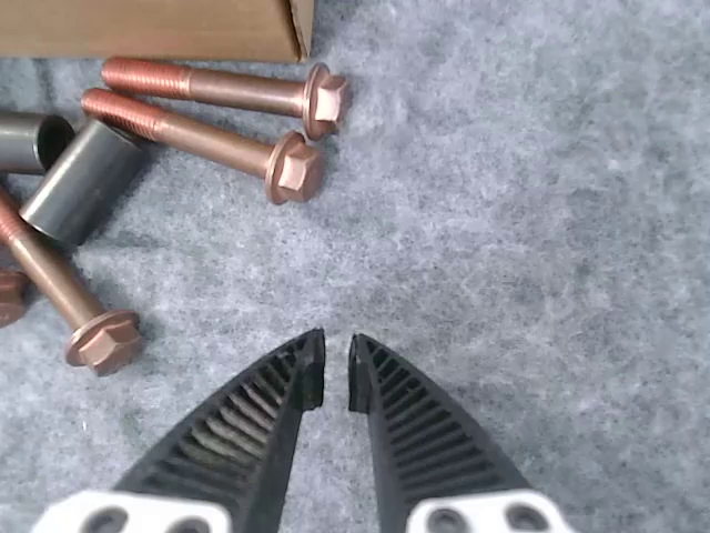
Operator: Give the depth of the surface at (543, 461) relative to the camera. Give it in centimeters. Format: JSON
Robot: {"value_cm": 13.3}
Operator: Can you estimate how far the surface at (143, 262) is from the surface at (26, 471) in centimeters? Format: JSON
Robot: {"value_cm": 6.9}
Operator: Work out how far the surface at (143, 262) is from the camera's viewpoint. Give it in centimeters. Format: JSON
Robot: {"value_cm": 14.9}
Operator: Does the surface at (605, 511) sit beyond the 21 centimetres mark from the camera? Format: JSON
Robot: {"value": false}
Operator: Depth to the surface at (102, 129), please. Give it in centimeters. Format: JSON
Robot: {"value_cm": 14.0}
Operator: Say the depth of the surface at (413, 265). Give it in centimeters. Format: JSON
Robot: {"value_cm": 14.4}
Operator: Give me the depth of the surface at (158, 79). Give it in centimeters. Format: JSON
Robot: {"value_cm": 14.7}
Operator: The surface at (26, 471) — depth in centimeters? Format: JSON
Robot: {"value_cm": 14.4}
